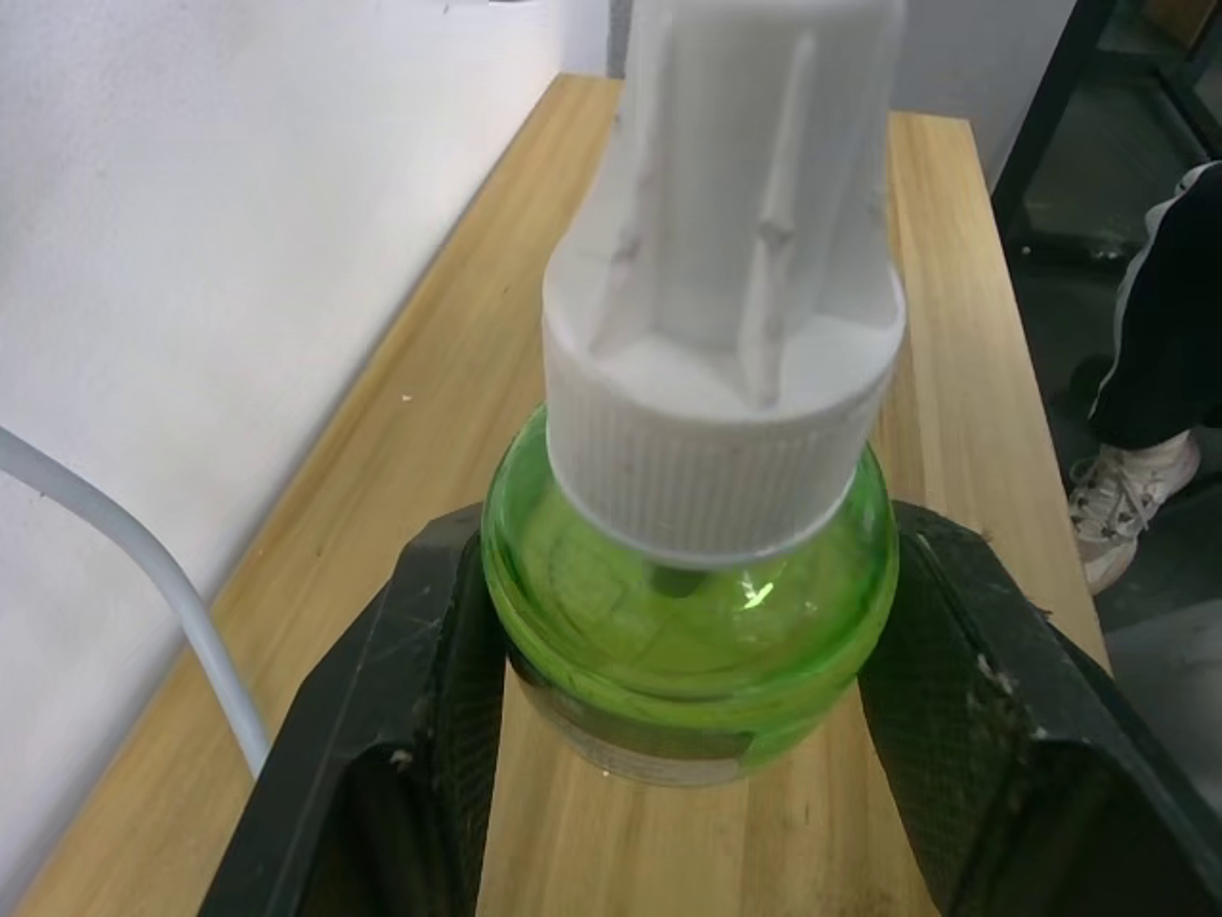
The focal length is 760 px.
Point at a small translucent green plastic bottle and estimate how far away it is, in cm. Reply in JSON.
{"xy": [680, 677], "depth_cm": 6.4}
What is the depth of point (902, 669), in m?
0.075
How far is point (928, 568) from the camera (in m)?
0.071
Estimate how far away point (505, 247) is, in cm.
41.1
